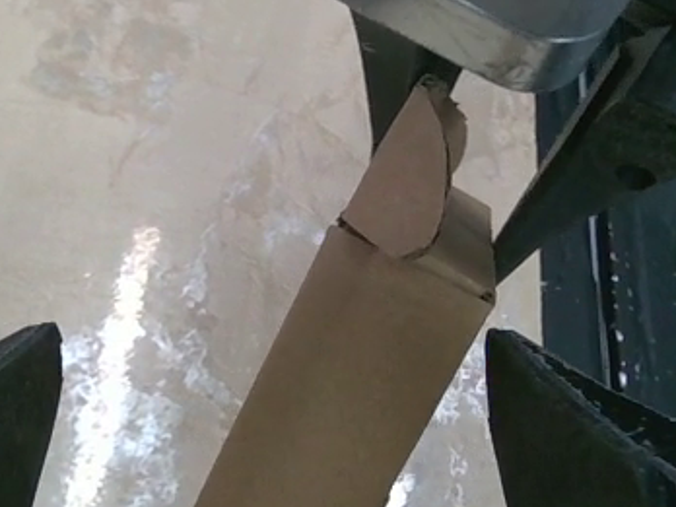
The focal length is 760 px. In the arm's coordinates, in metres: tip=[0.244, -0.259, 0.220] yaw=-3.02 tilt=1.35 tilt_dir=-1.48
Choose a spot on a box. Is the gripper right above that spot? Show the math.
Box: at (391, 305)
Going straight down, the gripper lands at: (269, 344)
Offset right in the picture ≈ 0.018 m
Offset up in the picture ≈ 0.000 m
Picture right, in the arm's axes = (cos(yaw), sin(yaw)) = (cos(-3.02), sin(-3.02)) = (-0.993, -0.121)
Picture up, in the arm's axes = (-sin(yaw), cos(yaw)) = (0.121, -0.993)
Move = offset right * picture right + offset up * picture up = 0.018 * (-0.993, -0.121) + 0.000 * (0.121, -0.993) = (-0.018, -0.002) m
New position = tip + move = (0.244, -0.259) + (-0.018, -0.002) = (0.226, -0.261) m
Distance to move = sqrt((-0.018)^2 + (-0.002)^2) = 0.018 m
Lined up (within 0.02 m)? 0.018 < 0.02, so yes
